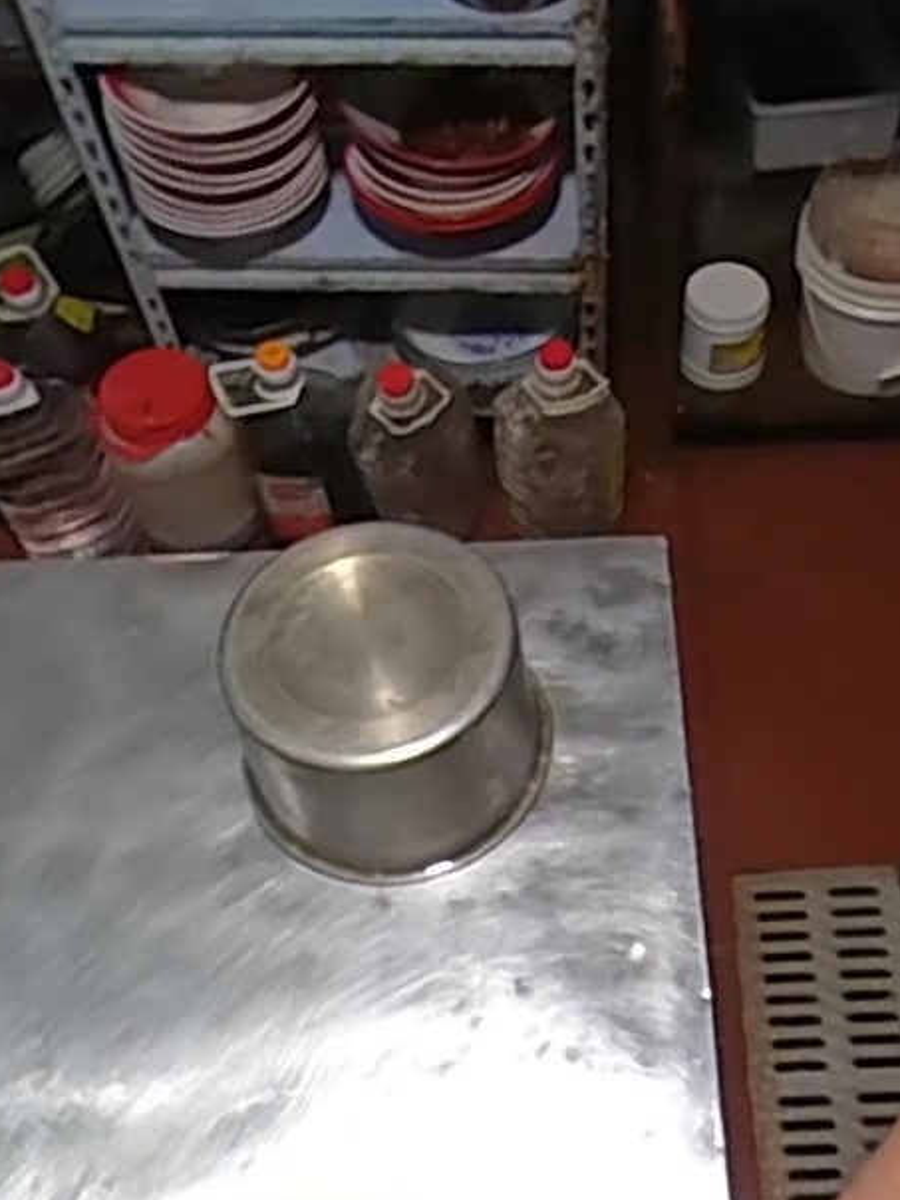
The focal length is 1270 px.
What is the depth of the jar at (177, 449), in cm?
170.4
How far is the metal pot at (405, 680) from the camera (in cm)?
68.4
